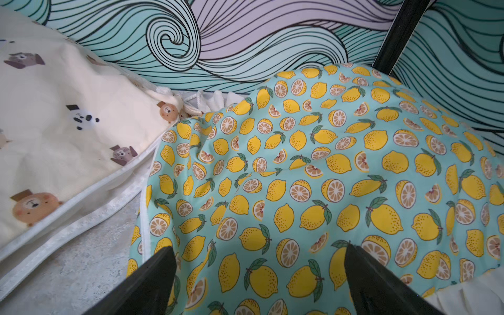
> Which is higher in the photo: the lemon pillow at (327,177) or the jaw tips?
the lemon pillow at (327,177)
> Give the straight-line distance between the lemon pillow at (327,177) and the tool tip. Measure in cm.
10.9
